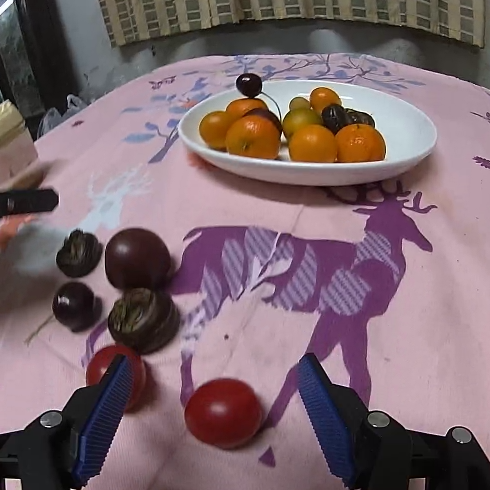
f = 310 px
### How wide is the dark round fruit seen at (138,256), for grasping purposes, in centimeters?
3.9

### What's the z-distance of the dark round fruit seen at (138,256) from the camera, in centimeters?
16.6

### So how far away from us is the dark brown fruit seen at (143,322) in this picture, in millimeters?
150

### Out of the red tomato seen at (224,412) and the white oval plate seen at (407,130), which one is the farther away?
white oval plate

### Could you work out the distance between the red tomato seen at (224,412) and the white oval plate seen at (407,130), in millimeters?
305

